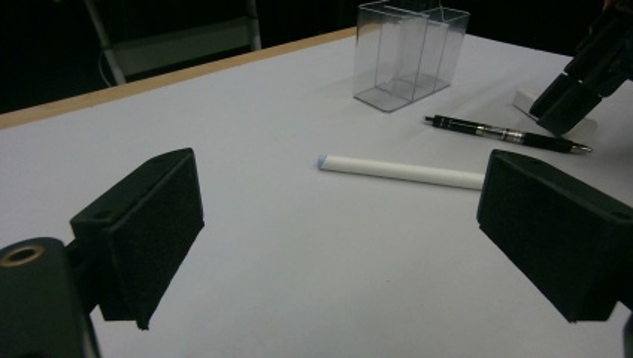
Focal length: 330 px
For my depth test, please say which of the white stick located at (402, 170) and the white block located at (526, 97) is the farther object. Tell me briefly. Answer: Probably the white block.
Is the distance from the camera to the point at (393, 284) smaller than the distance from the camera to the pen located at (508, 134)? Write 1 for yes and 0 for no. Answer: 1
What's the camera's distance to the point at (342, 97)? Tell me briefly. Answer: I'd say 15.7 inches.
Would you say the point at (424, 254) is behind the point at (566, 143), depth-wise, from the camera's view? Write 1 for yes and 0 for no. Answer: 0
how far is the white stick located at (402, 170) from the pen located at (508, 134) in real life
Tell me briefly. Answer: The distance is about 5.0 inches.
